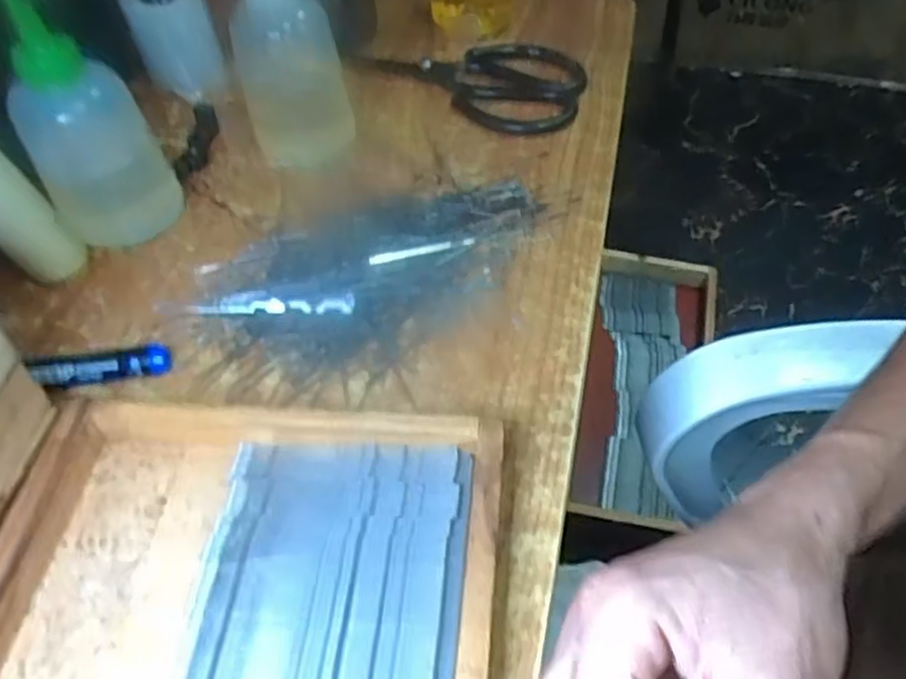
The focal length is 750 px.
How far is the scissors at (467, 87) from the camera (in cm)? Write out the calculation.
Edge pixels: (355, 62), (587, 79)
Actual size parallel to the image plane ≈ 17.4 cm
Apparent size = √((587 - 355)² + (79 - 62)²) = 233 px
Depth = focal length × actual size / apparent size = 750 × 17.4 / 233 = 56.0 cm
